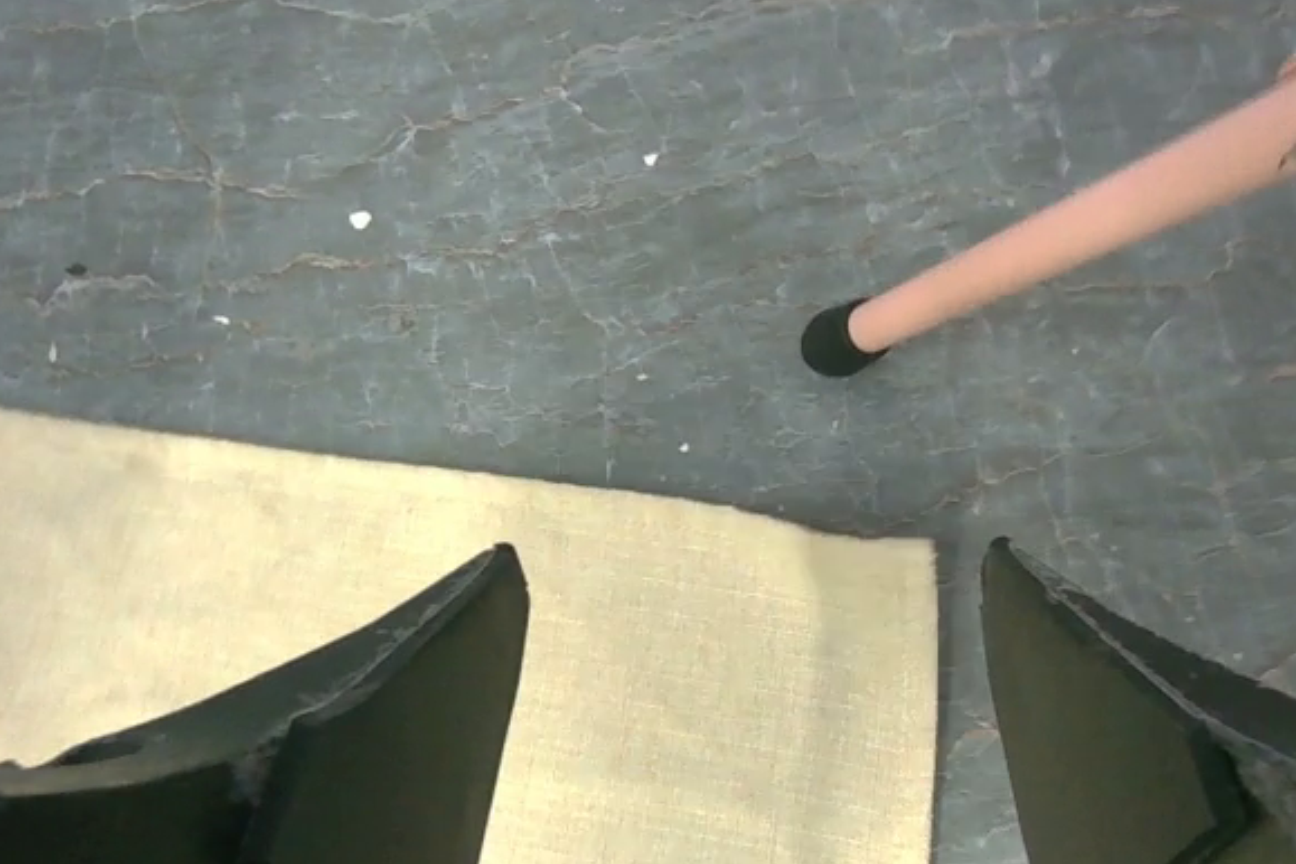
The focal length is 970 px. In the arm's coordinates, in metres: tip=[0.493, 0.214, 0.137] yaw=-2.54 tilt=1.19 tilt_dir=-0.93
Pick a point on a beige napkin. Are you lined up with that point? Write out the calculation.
Beige napkin: at (79, 569)
Spot straight below the gripper: (803, 651)
Error right in the picture ≈ -0.223 m
Error up in the picture ≈ 0.027 m
Picture right, in the arm's axes = (cos(yaw), sin(yaw)) = (cos(-2.54), sin(-2.54)) = (-0.824, -0.566)
Picture up, in the arm's axes = (-sin(yaw), cos(yaw)) = (0.566, -0.824)
Move = error right × picture right + error up × picture up = -0.223 × (-0.824, -0.566) + 0.027 × (0.566, -0.824) = (0.199, 0.104) m
Goal = tip + move = (0.493, 0.214) + (0.199, 0.104) = (0.692, 0.318) m
Distance to move = √(0.199² + 0.104²) = 0.225 m
Lined up (within 0.02 m)? 0.225 ≥ 0.02, so no
